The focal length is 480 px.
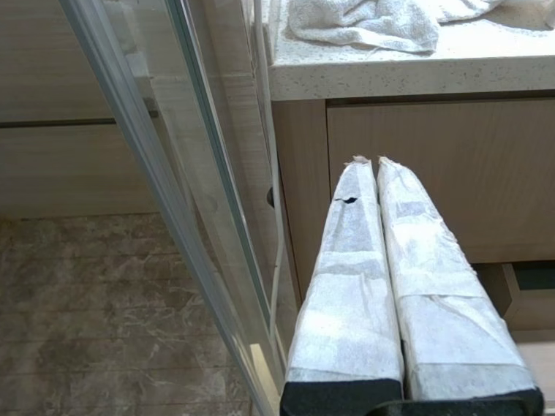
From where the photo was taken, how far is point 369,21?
1.454 feet

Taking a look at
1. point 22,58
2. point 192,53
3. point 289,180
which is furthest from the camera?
point 22,58

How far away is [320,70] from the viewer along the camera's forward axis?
42.5 cm

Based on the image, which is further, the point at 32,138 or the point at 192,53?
the point at 32,138

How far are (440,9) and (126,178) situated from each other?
1.05 m

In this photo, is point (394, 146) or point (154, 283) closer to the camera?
point (394, 146)

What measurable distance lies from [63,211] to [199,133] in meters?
1.17

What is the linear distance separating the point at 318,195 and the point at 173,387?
696 millimetres

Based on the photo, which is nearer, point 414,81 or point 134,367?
point 414,81

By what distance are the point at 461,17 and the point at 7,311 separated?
1273mm

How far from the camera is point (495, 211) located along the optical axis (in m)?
0.61

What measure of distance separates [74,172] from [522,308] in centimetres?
112.4

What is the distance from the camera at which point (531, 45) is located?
0.41 metres

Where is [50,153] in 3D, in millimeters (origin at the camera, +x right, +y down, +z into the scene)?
(-569, -138, 1267)

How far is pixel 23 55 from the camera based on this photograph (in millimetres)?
1052

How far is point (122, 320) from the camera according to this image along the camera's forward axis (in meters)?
1.21

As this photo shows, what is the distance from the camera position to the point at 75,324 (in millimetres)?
1223

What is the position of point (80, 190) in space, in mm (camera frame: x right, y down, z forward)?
(-536, -49, 1370)

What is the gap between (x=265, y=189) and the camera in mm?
522

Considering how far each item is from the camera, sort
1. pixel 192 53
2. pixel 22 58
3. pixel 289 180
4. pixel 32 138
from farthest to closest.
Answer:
pixel 32 138, pixel 22 58, pixel 289 180, pixel 192 53

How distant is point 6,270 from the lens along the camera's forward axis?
1367mm

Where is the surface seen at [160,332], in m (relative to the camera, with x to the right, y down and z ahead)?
(-0.275, 0.298, 1.179)

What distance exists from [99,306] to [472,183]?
39.36 inches
